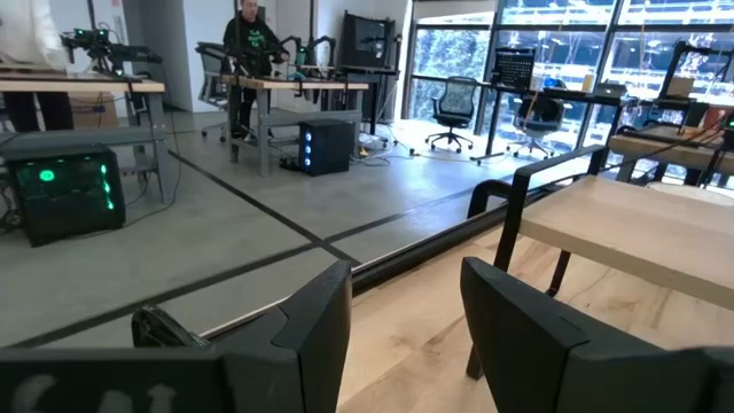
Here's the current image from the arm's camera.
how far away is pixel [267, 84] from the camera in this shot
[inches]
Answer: 118.7 in
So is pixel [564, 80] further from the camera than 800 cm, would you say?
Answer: Nope
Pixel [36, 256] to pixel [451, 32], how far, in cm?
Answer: 468.1 cm
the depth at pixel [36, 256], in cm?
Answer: 191.0 cm
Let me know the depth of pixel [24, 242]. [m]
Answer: 2.029 m
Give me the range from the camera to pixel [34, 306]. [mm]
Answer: 1565 mm
